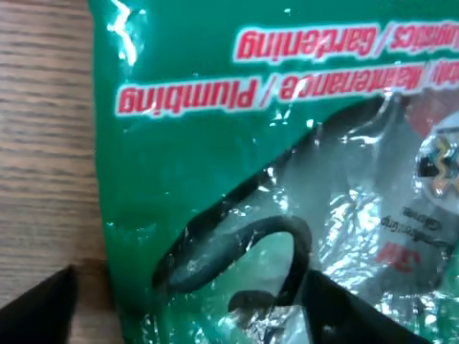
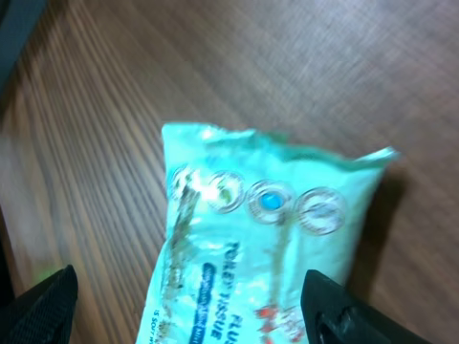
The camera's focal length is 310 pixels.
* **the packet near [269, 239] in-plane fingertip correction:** Right 3 centimetres, up 1 centimetre.
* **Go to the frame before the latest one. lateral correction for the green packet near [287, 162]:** Right 3 centimetres.
